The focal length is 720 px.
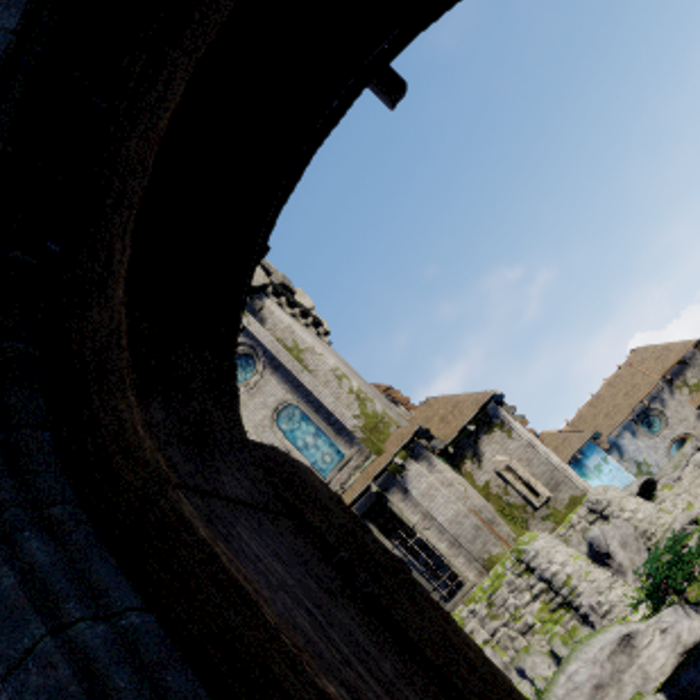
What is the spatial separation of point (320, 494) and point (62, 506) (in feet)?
1.90

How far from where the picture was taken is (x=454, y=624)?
134 cm

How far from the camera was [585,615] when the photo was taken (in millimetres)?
21064

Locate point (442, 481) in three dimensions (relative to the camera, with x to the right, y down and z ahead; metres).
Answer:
(3.53, 5.01, 26.26)

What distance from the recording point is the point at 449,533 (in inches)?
994

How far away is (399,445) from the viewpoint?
2721cm

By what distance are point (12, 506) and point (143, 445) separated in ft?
0.74

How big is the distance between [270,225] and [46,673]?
1.30m

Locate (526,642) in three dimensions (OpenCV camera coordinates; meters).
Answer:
(5.79, 9.62, 22.09)

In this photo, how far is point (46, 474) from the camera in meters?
1.15

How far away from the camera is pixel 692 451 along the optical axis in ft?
103

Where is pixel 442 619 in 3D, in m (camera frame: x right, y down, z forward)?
(0.18, 0.53, 1.34)

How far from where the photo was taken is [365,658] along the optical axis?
1105 mm

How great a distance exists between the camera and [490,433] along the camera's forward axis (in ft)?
96.0

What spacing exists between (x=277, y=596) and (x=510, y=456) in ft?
93.6

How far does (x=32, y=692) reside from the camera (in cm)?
89
